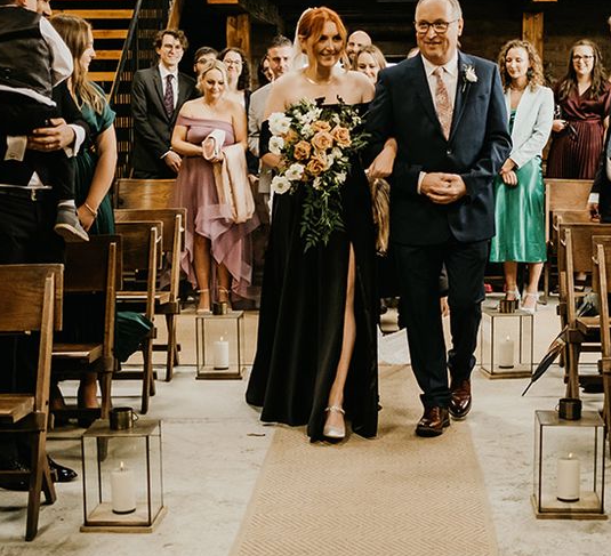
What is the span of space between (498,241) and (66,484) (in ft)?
17.0

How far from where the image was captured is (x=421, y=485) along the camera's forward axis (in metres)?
4.67

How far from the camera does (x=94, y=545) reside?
4.01 meters

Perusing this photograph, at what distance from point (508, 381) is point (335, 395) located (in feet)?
5.42

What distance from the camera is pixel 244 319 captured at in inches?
365

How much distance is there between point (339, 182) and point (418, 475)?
135 cm

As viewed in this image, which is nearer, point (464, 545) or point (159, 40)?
point (464, 545)

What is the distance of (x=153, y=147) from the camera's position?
9.86 meters

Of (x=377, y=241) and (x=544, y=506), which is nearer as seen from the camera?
(x=544, y=506)

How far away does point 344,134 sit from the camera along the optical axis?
5323 mm

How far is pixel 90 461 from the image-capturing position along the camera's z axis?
4.91 metres

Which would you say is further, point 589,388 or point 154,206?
point 154,206

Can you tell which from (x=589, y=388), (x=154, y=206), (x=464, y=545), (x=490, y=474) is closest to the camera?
(x=464, y=545)

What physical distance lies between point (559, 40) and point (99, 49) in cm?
554

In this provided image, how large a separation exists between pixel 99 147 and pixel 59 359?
95 cm

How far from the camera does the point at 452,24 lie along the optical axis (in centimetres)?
527

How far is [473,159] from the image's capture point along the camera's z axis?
211 inches

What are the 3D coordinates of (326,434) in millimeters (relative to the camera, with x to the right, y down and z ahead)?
(89, 680, 5333)

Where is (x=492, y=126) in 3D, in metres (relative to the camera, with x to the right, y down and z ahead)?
(0.82, -0.66, 5.42)

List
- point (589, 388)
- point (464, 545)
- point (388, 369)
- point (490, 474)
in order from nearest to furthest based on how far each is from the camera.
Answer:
point (464, 545), point (490, 474), point (589, 388), point (388, 369)

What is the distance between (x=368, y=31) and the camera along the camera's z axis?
1537cm

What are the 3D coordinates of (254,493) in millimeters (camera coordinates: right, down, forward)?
(-193, 811, 4602)

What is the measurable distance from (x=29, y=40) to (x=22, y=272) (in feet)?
2.86
